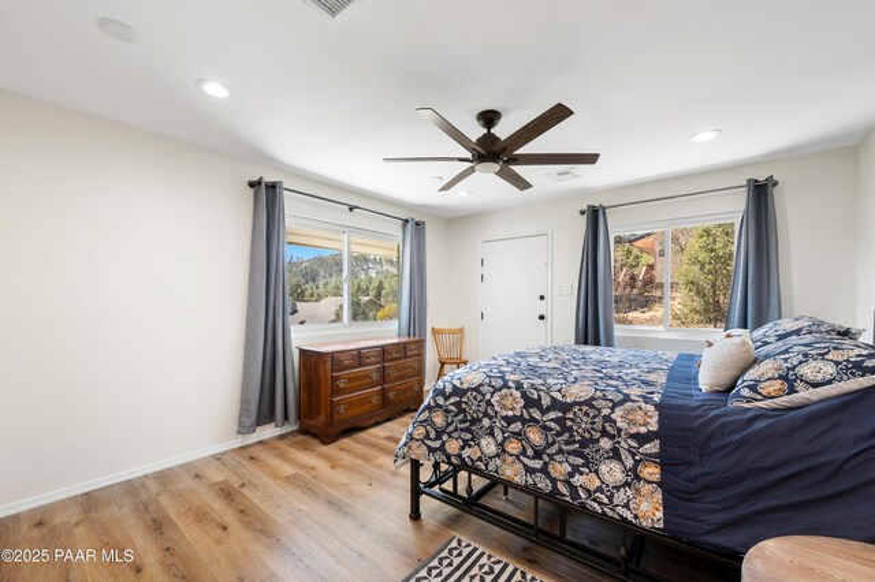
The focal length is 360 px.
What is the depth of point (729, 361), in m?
1.626
